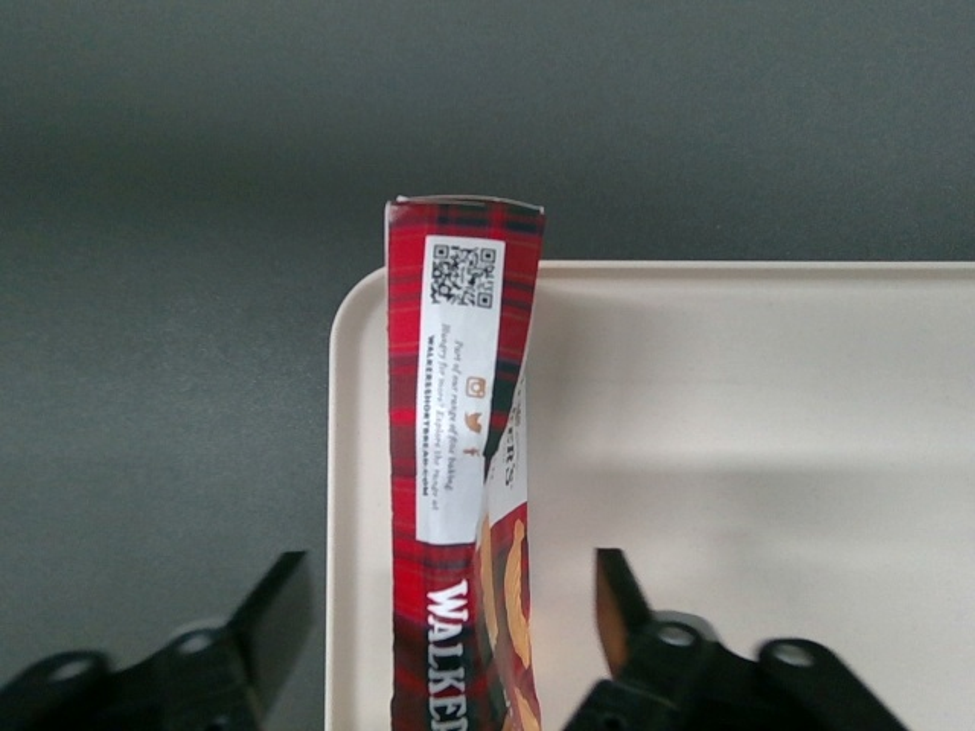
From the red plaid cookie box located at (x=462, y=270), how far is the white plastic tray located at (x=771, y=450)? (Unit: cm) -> 18.1
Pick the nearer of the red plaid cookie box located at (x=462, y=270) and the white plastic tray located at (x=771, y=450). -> red plaid cookie box
